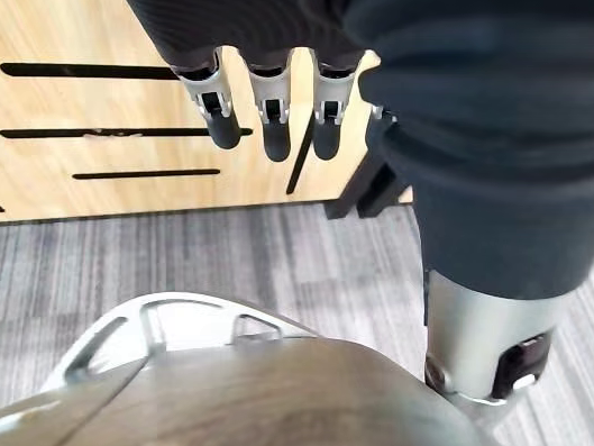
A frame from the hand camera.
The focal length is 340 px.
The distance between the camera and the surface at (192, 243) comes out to 64.4 cm.
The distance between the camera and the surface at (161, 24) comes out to 8.1 cm.
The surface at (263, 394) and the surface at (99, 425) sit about 5.0 cm from each other.
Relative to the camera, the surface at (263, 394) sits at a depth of 10.8 cm.
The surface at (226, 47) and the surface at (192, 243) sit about 38.9 cm from each other.
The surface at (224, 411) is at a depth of 10.2 cm.
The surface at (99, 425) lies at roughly 10.3 cm from the camera.
